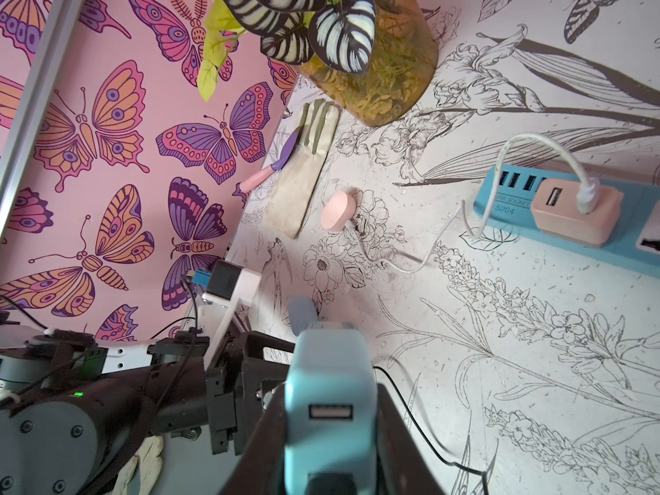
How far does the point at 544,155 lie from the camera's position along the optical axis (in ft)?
0.86

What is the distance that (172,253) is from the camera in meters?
0.70

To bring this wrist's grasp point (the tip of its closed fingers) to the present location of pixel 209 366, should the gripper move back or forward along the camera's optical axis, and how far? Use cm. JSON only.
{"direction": "forward", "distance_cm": 14.1}

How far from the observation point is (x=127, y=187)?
599 millimetres

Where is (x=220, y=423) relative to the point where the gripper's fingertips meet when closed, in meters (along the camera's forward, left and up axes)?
(0.122, 0.086, -0.079)

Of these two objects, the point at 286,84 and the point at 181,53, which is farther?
the point at 286,84

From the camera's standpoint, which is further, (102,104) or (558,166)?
(102,104)

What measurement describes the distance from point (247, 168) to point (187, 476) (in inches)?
25.59

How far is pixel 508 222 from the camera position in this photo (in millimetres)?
242

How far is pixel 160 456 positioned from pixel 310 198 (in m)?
0.65

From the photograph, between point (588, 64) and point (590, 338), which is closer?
point (590, 338)

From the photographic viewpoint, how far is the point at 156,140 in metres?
0.60

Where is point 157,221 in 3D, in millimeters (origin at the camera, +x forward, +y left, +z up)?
(655, 407, 57)

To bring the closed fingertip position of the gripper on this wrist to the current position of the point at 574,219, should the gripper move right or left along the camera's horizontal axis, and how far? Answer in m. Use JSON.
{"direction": "right", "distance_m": 0.153}

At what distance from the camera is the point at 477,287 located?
27.4cm

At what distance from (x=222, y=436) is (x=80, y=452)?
0.09 m

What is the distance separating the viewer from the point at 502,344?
0.818 ft

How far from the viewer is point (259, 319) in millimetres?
521

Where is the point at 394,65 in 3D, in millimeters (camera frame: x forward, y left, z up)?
(346, -80, 213)

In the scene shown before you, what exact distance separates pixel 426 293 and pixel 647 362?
163 millimetres

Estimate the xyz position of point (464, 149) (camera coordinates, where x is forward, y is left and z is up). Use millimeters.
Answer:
(318, -154, 105)

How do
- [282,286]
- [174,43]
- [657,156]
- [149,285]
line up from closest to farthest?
1. [657,156]
2. [282,286]
3. [174,43]
4. [149,285]

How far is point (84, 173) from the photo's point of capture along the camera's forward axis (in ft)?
1.81

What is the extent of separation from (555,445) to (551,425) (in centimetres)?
1.2

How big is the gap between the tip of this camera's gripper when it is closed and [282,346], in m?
0.23

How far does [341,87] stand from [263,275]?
1.113 feet

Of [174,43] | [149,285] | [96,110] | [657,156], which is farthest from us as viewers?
[149,285]
